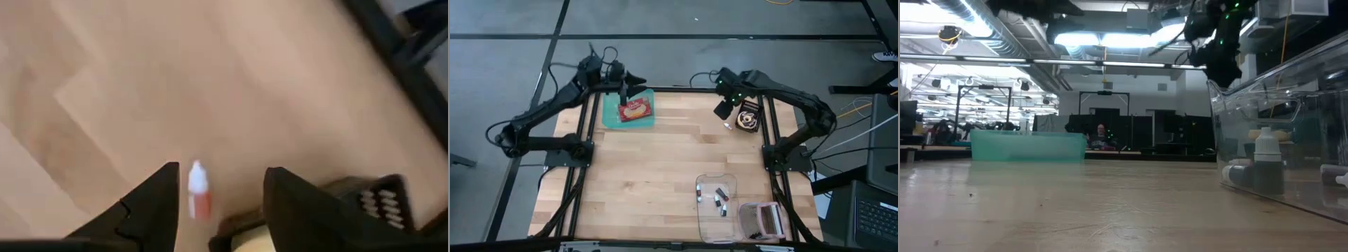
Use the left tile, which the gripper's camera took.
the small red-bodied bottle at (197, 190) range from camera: 27 cm
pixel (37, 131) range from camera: 24 cm
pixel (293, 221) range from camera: 8 cm
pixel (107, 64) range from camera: 25 cm
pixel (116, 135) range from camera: 26 cm
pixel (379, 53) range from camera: 28 cm
